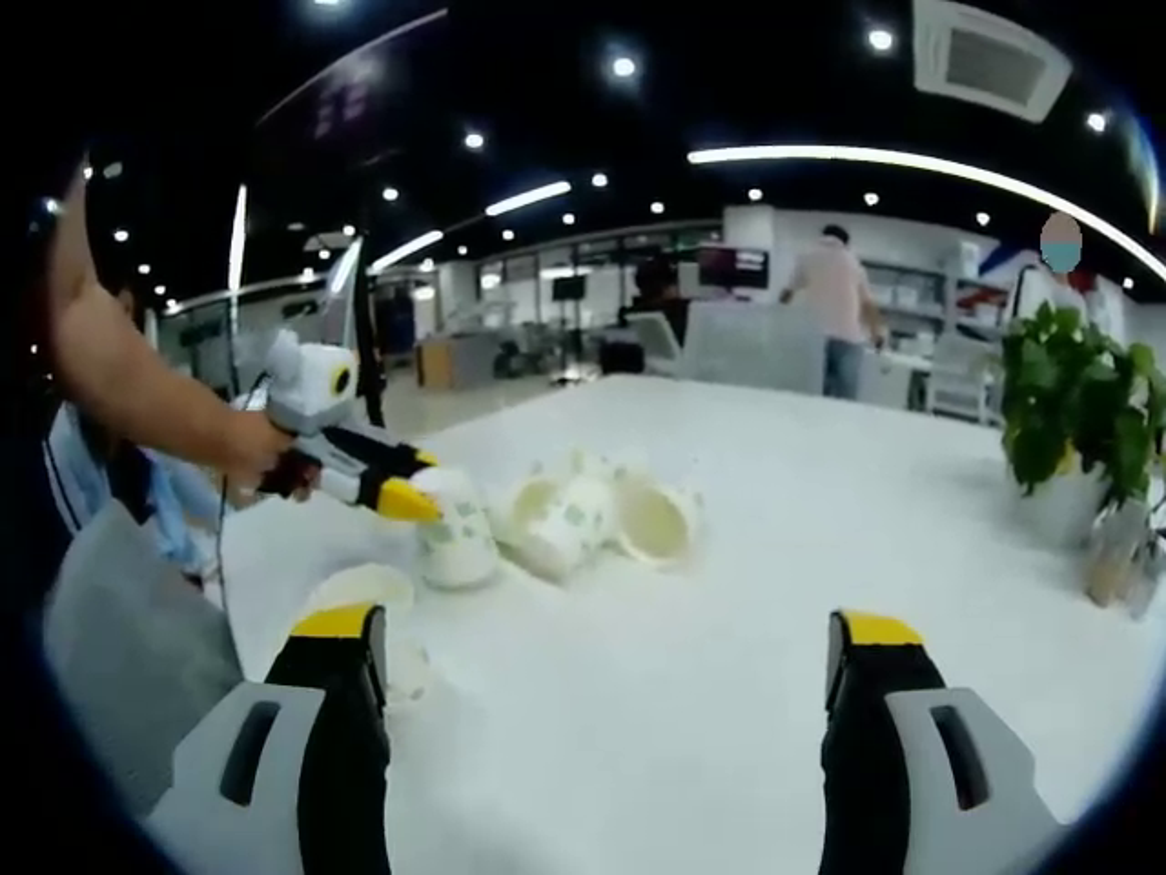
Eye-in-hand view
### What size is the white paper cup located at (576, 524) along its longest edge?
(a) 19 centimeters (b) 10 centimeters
(b) 10 centimeters

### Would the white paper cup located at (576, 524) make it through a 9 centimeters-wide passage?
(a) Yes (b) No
(a) Yes

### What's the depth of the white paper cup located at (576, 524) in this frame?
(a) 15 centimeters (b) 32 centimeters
(b) 32 centimeters

